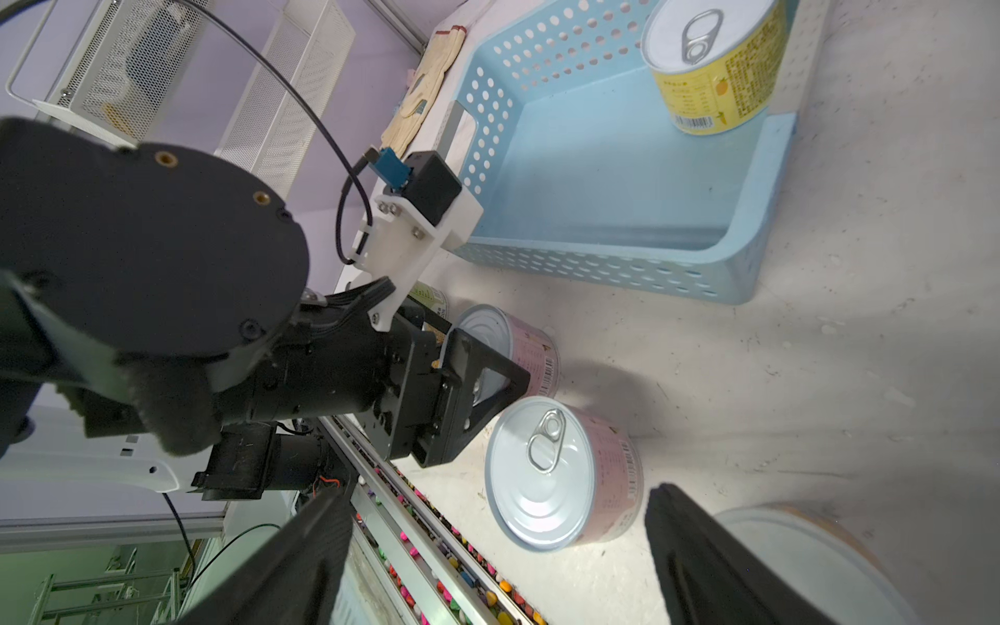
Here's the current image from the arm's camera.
What's the sideways correction so the jaws line up with the light blue basket located at (616,200)? Use centimeters. Round it. Just the number. Use signs: + is left.
Answer:
-10
What's the sideways correction so the jaws line up with the pink can located at (564,472)? Use centimeters. Round it. Just the number. Count left as positive.
Answer:
-4
What's the sideways correction so the jaws line up with the yellow can located at (713,44)? Use centimeters. Round it. Just the number. Use signs: + is left.
Answer:
-12
vertical offset, wrist-cam image, gripper line to the yellow can located at (713,44)
Use centimeters. Round it. Just the number. Positive means up.
Answer:
12
Figure out if the end effector must move up or down in its own image frame to point at the light blue basket located at (616,200).
Answer:
up
Compute the distance along the gripper's forward axis from the finger tips to the pink can located at (564,472). Use centimeters. Round it. Just the number.
Answer:
7
